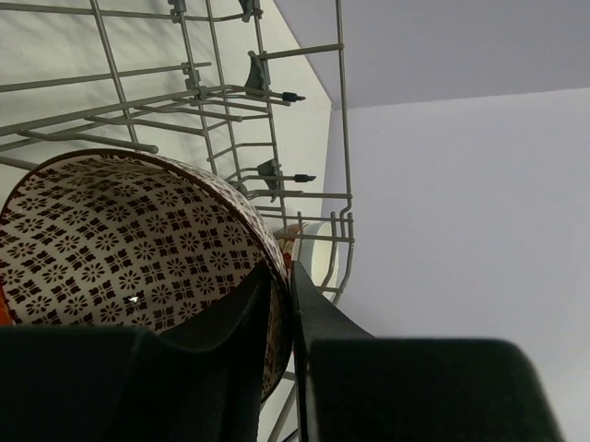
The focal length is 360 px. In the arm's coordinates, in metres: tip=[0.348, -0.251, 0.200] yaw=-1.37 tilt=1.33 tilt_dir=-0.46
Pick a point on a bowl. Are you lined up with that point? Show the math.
Bowl: pixel (117, 237)
Spot straight below the gripper: (136, 256)
Offset right in the image ≈ -0.006 m
Offset up in the image ≈ 0.009 m
Image right, in the arm's axes = (cos(yaw), sin(yaw)) = (cos(-1.37), sin(-1.37)) = (0.199, -0.980)
Image up, in the arm's axes = (-sin(yaw), cos(yaw)) = (0.980, 0.199)
Move = offset right * image right + offset up * image up = -0.006 * (0.199, -0.980) + 0.009 * (0.980, 0.199) = (0.008, 0.008) m
Goal = tip + move = (0.348, -0.251) + (0.008, 0.008) = (0.356, -0.243) m
Length of the move = sqrt(0.008^2 + 0.008^2) = 0.011 m
Lined up (within 0.02 m)? 0.011 < 0.02, so yes
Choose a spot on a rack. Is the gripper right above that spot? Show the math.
Rack: pixel (201, 106)
Spot straight below the gripper: (136, 256)
Offset right in the image ≈ 0.149 m
Offset up in the image ≈ 0.127 m
Image right, in the arm's axes = (cos(yaw), sin(yaw)) = (cos(-1.37), sin(-1.37)) = (0.199, -0.980)
Image up, in the arm's axes = (-sin(yaw), cos(yaw)) = (0.980, 0.199)
Move = offset right * image right + offset up * image up = 0.149 * (0.199, -0.980) + 0.127 * (0.980, 0.199) = (0.154, -0.121) m
Goal = tip + move = (0.348, -0.251) + (0.154, -0.121) = (0.502, -0.372) m
Length of the move = sqrt(0.154^2 + (-0.121)^2) = 0.196 m
Lined up (within 0.02 m)? 0.196 >= 0.02, so no
